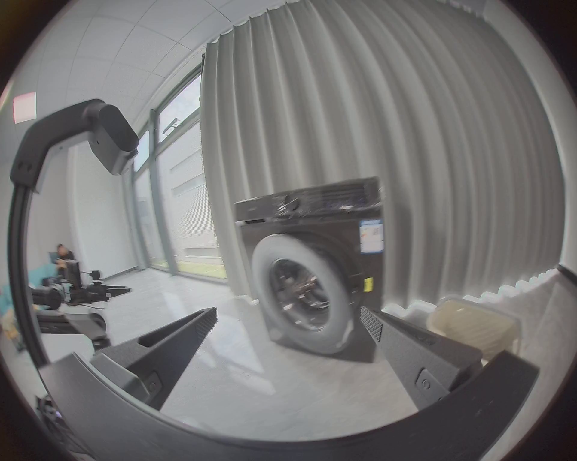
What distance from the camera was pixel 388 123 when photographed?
2.230ft

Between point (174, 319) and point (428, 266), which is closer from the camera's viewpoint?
point (428, 266)

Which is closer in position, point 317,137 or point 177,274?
point 317,137

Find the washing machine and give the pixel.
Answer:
(312,257)

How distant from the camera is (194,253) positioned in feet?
6.554

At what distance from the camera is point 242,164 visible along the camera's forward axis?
105.9cm

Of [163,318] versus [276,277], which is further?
[163,318]

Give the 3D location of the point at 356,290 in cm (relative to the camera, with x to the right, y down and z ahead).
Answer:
(24.8, 21.8, 52.2)

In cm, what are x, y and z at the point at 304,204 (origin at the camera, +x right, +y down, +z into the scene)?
(5.4, -9.1, 53.4)

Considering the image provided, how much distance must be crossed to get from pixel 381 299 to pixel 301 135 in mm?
987

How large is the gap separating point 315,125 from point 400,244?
0.909 meters

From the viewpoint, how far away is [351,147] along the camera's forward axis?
0.829m

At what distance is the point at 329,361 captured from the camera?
2.086ft

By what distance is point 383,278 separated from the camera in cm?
46.4

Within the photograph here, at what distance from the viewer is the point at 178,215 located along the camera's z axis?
194.6 cm

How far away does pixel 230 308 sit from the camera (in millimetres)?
1234

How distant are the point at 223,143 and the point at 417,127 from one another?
4.371 ft

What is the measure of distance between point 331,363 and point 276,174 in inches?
45.17
